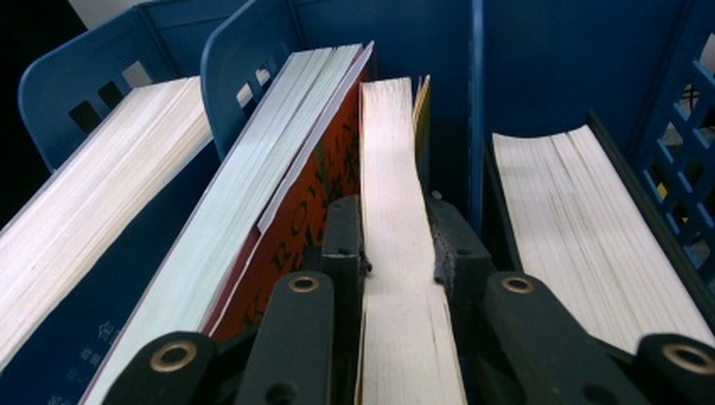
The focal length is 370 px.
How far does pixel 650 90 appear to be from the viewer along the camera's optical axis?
164 millimetres

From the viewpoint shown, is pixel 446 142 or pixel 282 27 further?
pixel 446 142

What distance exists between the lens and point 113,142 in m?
0.144

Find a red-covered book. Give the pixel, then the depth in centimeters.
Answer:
(277, 210), 9.6 centimeters

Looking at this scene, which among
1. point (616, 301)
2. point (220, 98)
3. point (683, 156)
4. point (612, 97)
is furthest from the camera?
point (612, 97)

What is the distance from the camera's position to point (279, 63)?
0.527 ft

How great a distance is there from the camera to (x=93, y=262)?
0.097 metres

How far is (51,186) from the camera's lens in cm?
12.9

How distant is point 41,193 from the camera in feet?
0.417

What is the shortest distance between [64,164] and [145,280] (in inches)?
2.53

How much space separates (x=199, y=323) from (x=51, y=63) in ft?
0.484

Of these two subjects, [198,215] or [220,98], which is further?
[220,98]

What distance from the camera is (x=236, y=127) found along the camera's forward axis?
130mm

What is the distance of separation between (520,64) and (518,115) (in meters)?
0.027

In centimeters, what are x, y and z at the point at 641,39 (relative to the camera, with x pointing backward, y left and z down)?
(-15.3, -12.0, -6.8)

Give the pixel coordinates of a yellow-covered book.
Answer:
(397, 210)

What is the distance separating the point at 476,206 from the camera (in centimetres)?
9.2

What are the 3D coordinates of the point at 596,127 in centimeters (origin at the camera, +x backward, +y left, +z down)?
(-13.9, -9.1, -2.9)

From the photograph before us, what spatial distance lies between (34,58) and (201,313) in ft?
5.049
